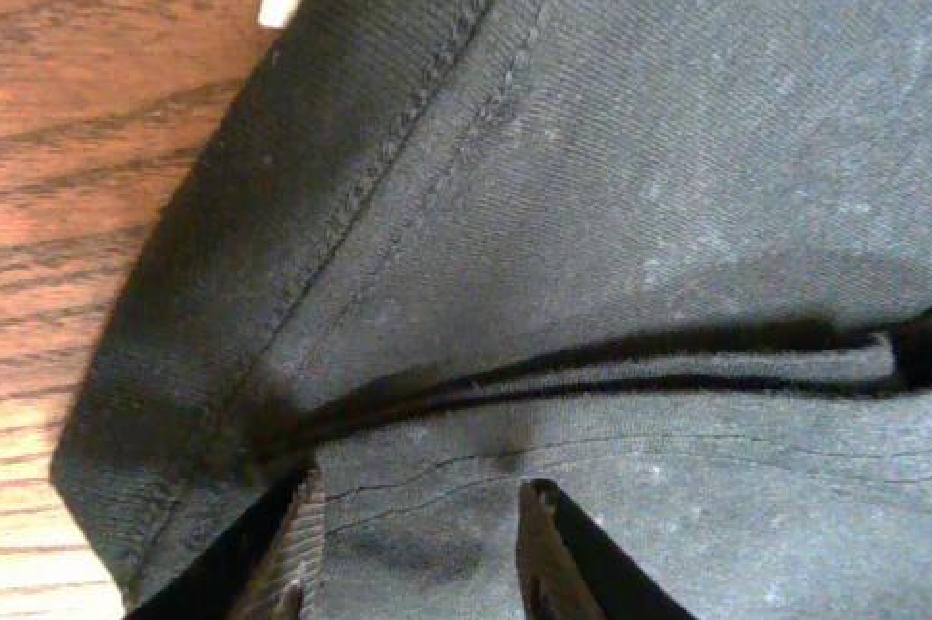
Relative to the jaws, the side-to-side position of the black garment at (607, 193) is 2.7 cm right.
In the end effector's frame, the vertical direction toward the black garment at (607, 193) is up.
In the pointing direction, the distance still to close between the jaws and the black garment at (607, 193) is 1.5 cm.
